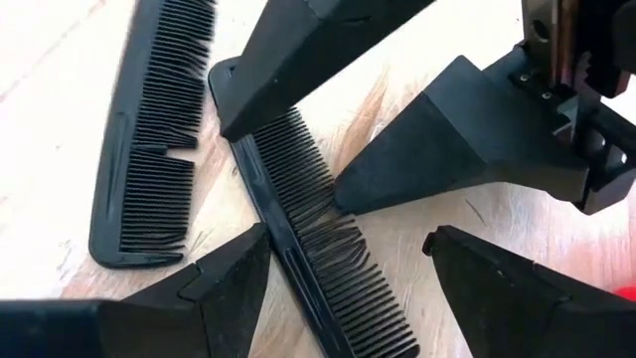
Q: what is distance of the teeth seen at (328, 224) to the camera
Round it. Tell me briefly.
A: Along the camera's viewing axis, the teeth seen at (328, 224) is 12 cm out.
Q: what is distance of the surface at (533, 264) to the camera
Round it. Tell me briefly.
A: Along the camera's viewing axis, the surface at (533, 264) is 7 cm out.
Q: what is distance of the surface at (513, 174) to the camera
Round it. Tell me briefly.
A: Along the camera's viewing axis, the surface at (513, 174) is 10 cm out.
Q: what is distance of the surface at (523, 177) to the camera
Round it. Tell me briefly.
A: Along the camera's viewing axis, the surface at (523, 177) is 10 cm out.
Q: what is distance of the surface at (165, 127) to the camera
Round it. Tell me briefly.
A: Along the camera's viewing axis, the surface at (165, 127) is 11 cm out.
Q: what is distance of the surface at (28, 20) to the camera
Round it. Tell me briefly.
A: Along the camera's viewing axis, the surface at (28, 20) is 11 cm out.
